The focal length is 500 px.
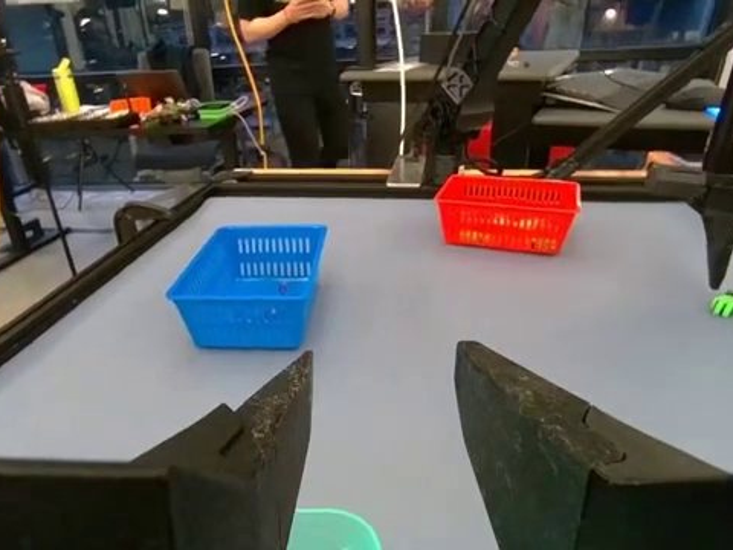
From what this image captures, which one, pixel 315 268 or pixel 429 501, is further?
pixel 315 268

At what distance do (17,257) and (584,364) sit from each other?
2.999m

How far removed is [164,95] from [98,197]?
1.644 meters

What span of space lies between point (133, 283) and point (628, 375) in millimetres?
467

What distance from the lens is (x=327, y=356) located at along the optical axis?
394 mm

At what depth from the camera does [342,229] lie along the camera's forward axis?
634mm

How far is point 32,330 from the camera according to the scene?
418 mm

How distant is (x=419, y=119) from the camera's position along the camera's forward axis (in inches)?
28.53

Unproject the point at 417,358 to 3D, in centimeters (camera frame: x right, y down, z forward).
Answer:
(3.9, 6.5, 39.1)

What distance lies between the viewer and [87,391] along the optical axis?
13.94 inches

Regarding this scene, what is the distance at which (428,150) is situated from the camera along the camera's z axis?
0.724 metres

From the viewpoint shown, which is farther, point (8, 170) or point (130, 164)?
point (130, 164)

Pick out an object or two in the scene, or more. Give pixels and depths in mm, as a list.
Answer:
- table [385, 367]: 379 mm
- green trinket [724, 306]: 442 mm

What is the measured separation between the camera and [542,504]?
0.071m

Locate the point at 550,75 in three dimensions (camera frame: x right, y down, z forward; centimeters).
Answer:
(34.5, -37.6, 96.0)

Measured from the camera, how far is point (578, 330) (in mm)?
423

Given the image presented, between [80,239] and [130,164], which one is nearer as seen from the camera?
[80,239]

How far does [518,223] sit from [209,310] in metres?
0.341
